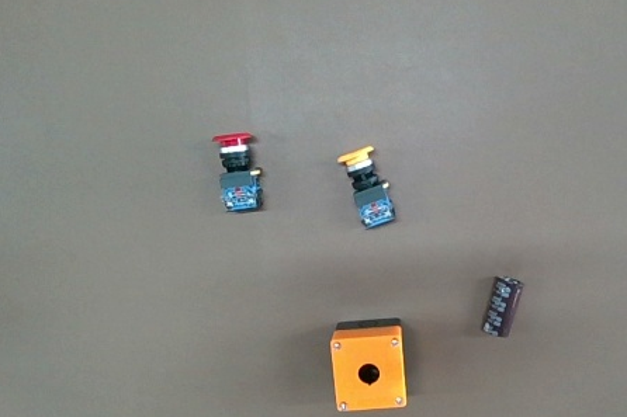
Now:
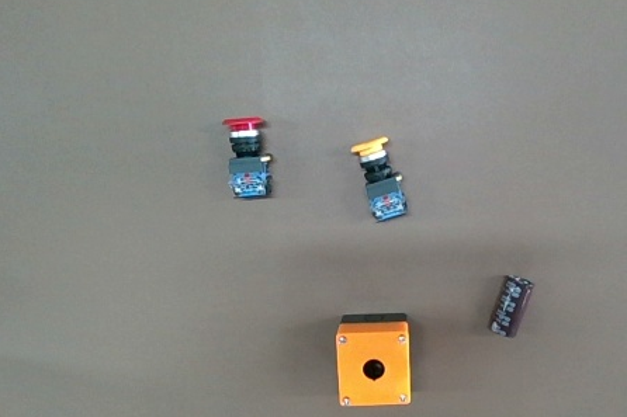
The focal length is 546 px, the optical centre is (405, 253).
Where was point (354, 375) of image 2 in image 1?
[350, 380]
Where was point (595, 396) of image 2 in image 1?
[591, 393]
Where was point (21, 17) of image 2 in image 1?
[16, 47]
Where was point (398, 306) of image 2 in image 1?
[391, 312]
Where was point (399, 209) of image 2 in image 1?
[388, 216]
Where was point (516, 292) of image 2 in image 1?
[506, 292]
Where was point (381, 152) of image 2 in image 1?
[367, 161]
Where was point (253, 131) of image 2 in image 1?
[242, 146]
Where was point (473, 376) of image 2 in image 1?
[468, 378]
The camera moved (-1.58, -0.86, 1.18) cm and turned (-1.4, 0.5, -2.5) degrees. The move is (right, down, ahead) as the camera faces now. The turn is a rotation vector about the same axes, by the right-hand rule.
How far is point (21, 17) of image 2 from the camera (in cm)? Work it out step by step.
Same point in image 1: (16, 47)
Lens distortion: small
With the camera's turn undone = (16, 47) rotated by (1.4, -0.5, 2.5) degrees = (15, 13)
Parallax in x = 15 - 21 = -6 px, too small to triangulate
Estimated depth: about 52.8 cm
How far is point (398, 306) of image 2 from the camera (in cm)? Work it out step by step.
Same point in image 1: (391, 312)
Lens distortion: small
With the camera's turn undone = (391, 312) rotated by (1.4, -0.5, 2.5) degrees = (384, 298)
Parallax in x = 384 - 398 = -14 px
Pixels from centre = 384 - 405 = -21 px
Depth = (focal length * move right - pixels from centre * move ahead) / parallax = (546 * (-1.58) - (-21) * 1.18) / (-14) = (-862.68 - (-24.78)) / (-14) = -837.9 / (-14) = 59.9 cm
